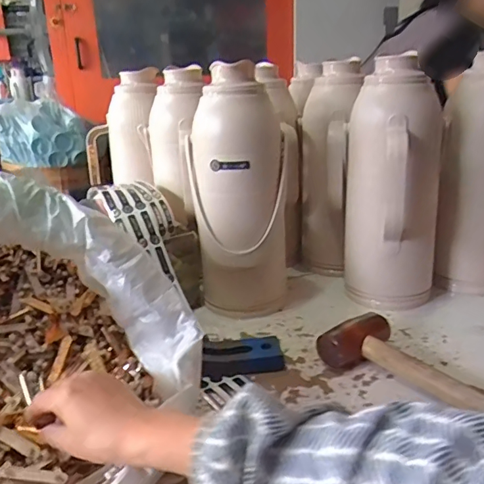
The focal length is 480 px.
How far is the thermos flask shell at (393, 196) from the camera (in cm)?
69.8
